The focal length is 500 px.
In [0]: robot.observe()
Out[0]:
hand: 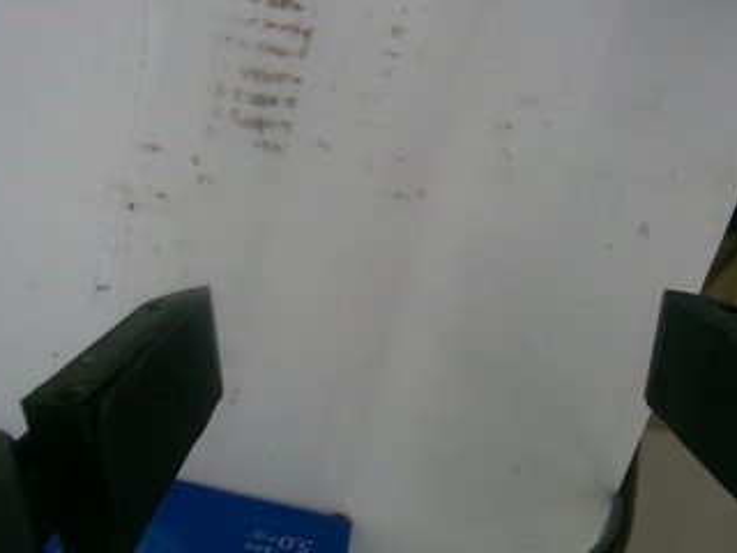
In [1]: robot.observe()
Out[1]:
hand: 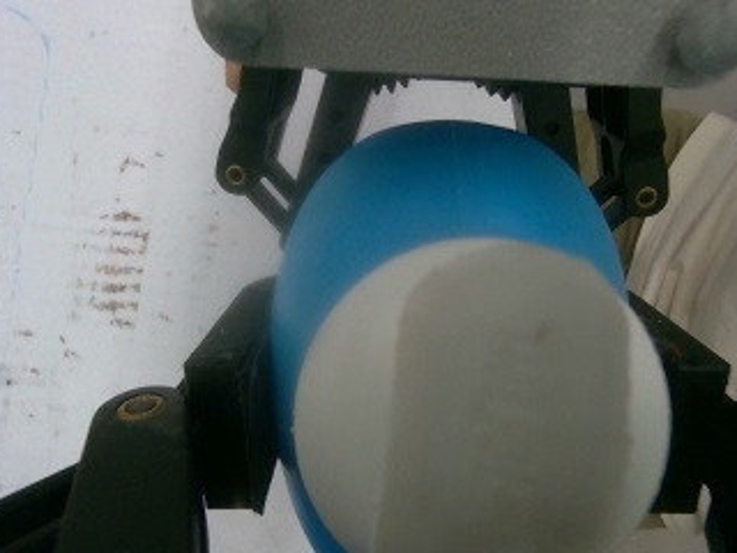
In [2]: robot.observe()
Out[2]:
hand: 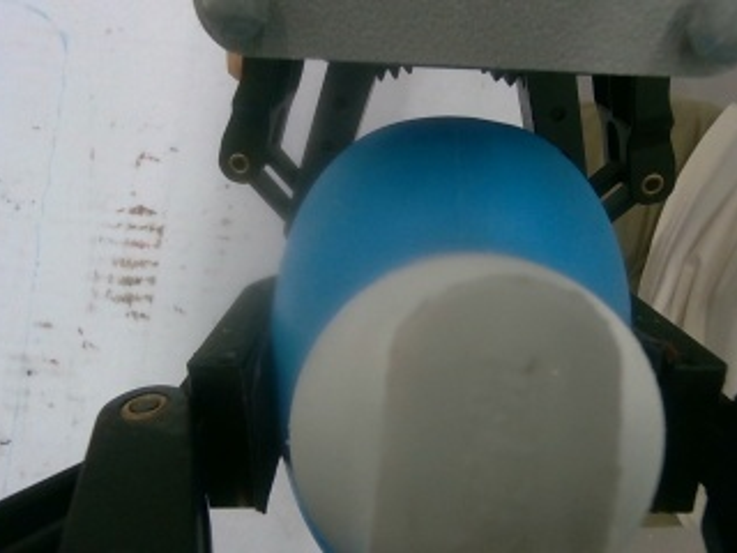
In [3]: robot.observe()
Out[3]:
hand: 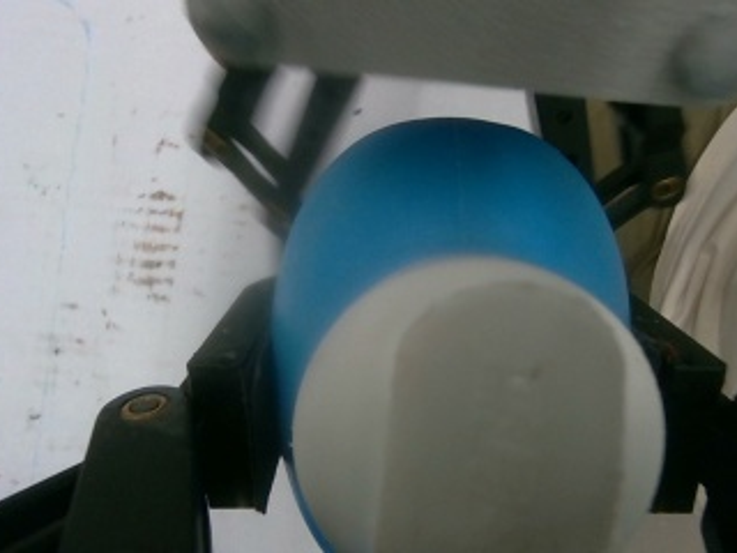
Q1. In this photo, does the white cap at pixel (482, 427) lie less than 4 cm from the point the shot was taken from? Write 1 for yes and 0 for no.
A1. 0

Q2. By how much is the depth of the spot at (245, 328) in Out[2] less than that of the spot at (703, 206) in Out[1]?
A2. 30.0 cm

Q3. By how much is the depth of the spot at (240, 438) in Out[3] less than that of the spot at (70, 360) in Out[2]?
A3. 25.0 cm

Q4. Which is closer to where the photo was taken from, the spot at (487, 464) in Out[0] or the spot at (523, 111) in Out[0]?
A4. the spot at (523, 111) in Out[0]

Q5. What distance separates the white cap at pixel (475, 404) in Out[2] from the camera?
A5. 5.2 cm

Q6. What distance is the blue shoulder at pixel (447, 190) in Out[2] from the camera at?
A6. 6.3 cm

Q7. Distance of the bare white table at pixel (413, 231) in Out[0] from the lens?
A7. 25.3 cm

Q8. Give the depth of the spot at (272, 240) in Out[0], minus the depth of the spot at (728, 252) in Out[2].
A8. -10.2 cm

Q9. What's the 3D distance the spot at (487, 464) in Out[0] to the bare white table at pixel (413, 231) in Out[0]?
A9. 13.6 cm

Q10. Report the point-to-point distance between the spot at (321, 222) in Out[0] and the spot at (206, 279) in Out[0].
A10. 6.9 cm

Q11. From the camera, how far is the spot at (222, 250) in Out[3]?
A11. 32.9 cm

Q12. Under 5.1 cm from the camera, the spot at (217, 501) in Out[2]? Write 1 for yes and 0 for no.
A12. 0

